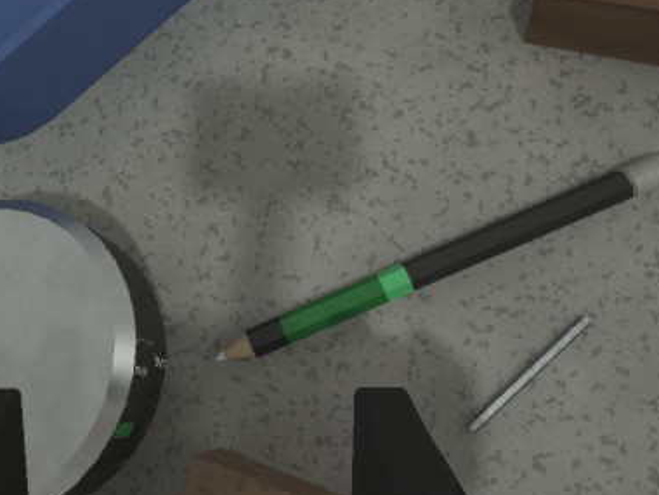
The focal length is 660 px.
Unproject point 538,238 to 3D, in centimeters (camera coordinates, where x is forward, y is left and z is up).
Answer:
(19.6, -5.7, 0.3)

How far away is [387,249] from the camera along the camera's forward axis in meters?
0.198

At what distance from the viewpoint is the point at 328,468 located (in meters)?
0.186

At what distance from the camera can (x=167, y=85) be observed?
215mm

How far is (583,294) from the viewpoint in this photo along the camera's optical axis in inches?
7.57

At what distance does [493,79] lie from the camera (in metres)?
0.208

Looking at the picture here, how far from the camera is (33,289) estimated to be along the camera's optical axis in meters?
0.165

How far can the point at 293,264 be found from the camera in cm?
19.9

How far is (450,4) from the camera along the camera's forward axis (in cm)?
21.5

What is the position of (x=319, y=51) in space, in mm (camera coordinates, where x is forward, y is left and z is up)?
(214, 3, 65)
